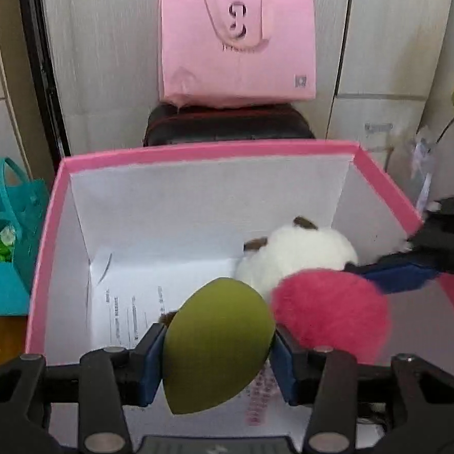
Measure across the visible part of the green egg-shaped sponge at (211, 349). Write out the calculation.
Real size ≈ 3.6 cm
Edge pixels: (173, 317), (250, 382)
Size in pixels = √((250 − 173)² + (382 − 317)²) = 101 px
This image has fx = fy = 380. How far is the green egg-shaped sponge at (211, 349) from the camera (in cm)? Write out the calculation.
Depth = focal length × real size / size in pixels = 380 × 3.6 / 101 = 13.5 cm
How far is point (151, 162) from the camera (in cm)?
23.5
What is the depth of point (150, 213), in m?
0.262
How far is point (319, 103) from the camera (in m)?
0.940
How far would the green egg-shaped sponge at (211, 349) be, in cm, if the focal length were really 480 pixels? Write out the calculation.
Depth = focal length × real size / size in pixels = 480 × 3.6 / 101 = 17.1 cm
